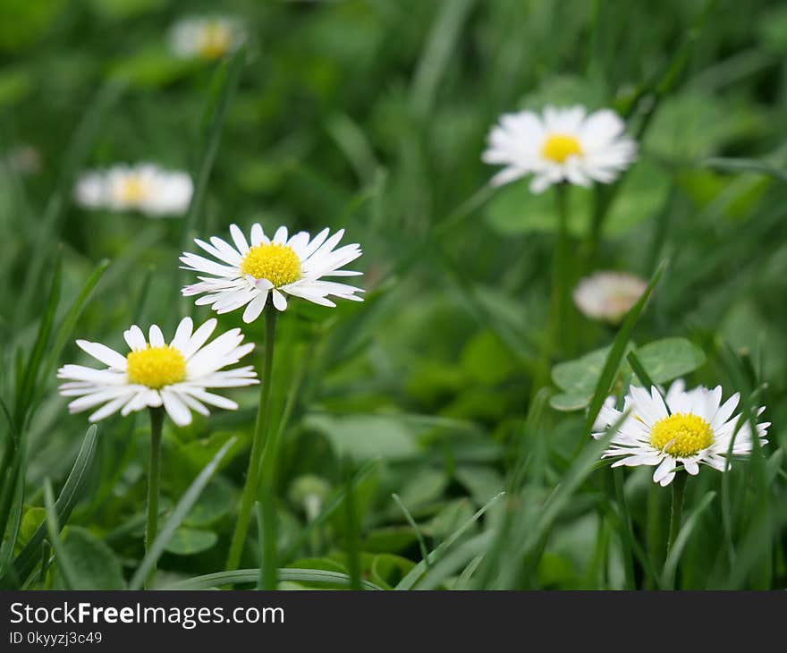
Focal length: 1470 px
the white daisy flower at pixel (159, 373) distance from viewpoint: 0.181 m
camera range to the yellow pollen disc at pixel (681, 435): 0.189 m
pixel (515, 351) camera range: 0.275 m
